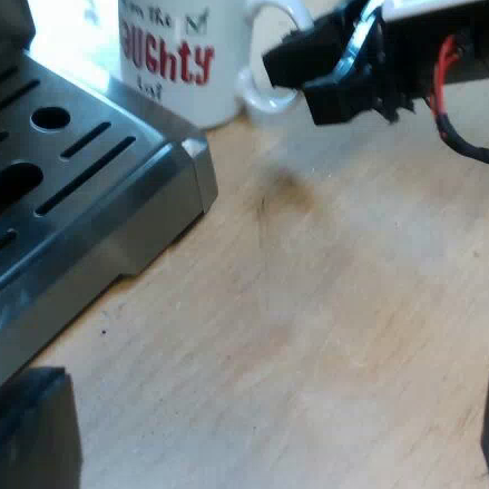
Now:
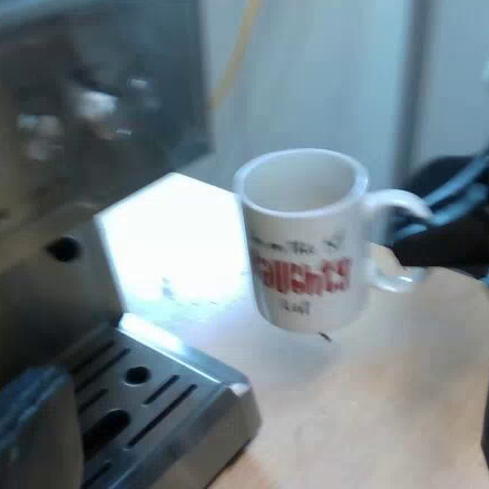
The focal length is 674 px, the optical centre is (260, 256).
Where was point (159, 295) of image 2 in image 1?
[81, 18]
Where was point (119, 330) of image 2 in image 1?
[26, 54]
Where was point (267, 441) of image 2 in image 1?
[223, 216]
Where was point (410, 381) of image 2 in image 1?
[399, 154]
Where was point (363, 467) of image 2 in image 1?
[339, 252]
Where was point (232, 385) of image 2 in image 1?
[182, 143]
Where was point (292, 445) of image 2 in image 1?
[253, 222]
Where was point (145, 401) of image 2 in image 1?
[63, 153]
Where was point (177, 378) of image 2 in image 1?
[107, 126]
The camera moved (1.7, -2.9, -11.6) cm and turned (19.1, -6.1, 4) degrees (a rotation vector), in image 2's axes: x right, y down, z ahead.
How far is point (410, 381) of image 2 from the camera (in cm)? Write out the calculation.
Match in image 1: (399, 154)
Lens distortion: small
With the camera's turn undone = (399, 154) rotated by (-19.1, 6.1, -4) degrees = (477, 369)
Disparity in x = 477 - 410 = 67 px
Pixels from centre = 477 - 260 = 217 px
Depth = (focal length · move right - pixels from centre · move ahead) / disparity = (674 · 1.7 - 217 · (-11.6)) / 67 = (1145.8 - (-2517.2)) / 67 = 3663 / 67 = 54.7 cm
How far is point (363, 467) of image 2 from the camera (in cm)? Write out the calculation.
Match in image 1: (339, 252)
Lens distortion: small
With the camera's turn undone = (339, 252) rotated by (-19.1, 6.1, -4) degrees = (428, 478)
Disparity in x = 428 - 363 = 65 px
Pixels from centre = 428 - 260 = 168 px
Depth = (focal length · move right - pixels from centre · move ahead) / disparity = (674 · 1.7 - 168 · (-11.6)) / 65 = (1145.8 - (-1948.8)) / 65 = 3094.6 / 65 = 47.6 cm
